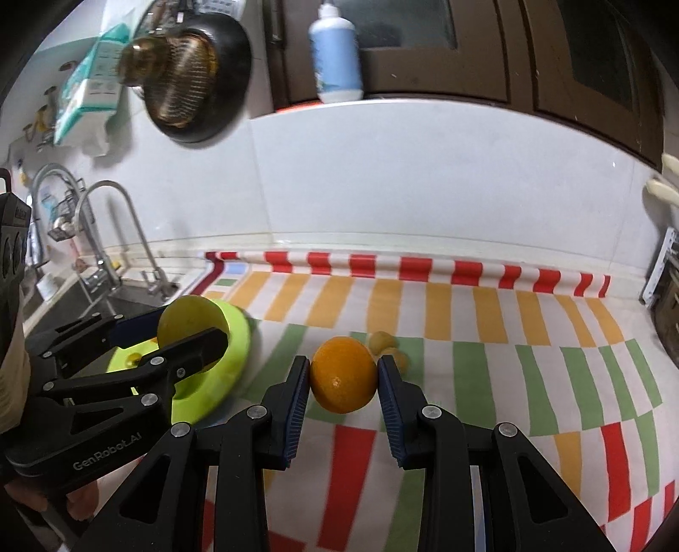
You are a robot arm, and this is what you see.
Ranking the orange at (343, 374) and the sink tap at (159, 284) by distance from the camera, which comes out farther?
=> The sink tap
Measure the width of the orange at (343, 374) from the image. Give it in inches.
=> 1.2 inches
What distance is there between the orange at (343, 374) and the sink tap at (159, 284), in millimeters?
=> 456 millimeters
